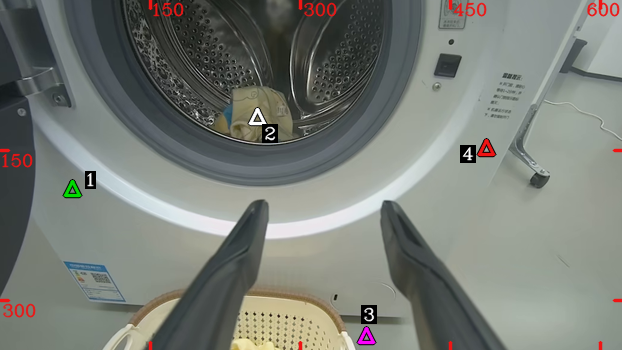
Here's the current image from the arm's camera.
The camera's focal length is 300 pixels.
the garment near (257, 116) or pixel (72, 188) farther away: garment near (257, 116)
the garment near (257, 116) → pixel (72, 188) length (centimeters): 25
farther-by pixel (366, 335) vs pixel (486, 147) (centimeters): 21
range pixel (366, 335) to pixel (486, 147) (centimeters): 40
